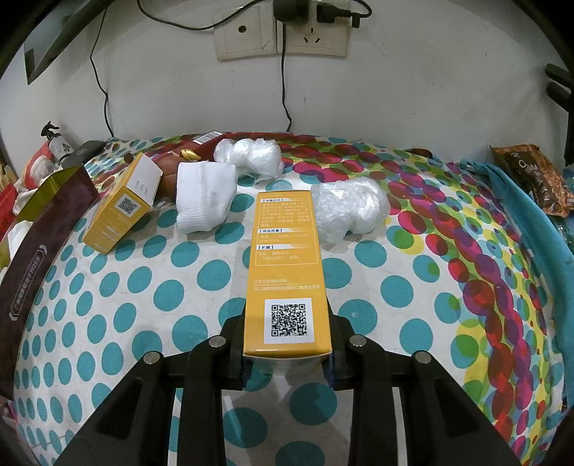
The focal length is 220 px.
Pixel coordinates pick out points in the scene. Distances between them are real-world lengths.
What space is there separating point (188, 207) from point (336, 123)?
0.228 meters

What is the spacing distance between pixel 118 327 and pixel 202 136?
0.732 feet

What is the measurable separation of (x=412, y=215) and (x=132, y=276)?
0.244 meters

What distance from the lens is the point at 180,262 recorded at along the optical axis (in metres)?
0.152

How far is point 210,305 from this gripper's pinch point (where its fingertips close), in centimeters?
5.0

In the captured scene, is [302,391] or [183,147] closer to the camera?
[302,391]

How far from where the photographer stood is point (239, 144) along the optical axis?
0.609ft

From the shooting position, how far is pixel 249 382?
10.1 cm

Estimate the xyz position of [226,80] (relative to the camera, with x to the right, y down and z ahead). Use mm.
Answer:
(-85, -230, 239)

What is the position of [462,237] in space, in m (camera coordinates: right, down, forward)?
(0.164, -0.006, 0.158)

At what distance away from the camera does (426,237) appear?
0.524ft

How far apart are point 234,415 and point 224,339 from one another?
0.175 feet

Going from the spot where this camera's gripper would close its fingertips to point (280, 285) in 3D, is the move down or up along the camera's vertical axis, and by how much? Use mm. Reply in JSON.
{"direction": "up", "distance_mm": 20}

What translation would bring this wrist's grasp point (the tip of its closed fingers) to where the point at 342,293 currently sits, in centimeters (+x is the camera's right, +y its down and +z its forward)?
(3.4, -0.5, 0.5)

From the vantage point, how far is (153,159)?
0.881 ft

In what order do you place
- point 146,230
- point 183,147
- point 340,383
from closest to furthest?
point 340,383, point 146,230, point 183,147

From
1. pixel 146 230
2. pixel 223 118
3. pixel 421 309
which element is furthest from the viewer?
pixel 223 118

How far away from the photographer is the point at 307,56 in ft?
0.647

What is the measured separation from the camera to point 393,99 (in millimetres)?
213

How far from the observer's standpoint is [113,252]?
160 mm

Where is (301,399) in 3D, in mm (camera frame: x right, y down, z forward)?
(7, 81, 94)

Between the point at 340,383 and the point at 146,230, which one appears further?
the point at 146,230

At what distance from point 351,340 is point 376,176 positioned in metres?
0.186

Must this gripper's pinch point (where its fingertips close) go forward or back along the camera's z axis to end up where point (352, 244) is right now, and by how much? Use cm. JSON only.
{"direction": "forward", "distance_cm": 2.9}

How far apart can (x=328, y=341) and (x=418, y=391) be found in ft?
0.126

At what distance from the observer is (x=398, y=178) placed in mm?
213
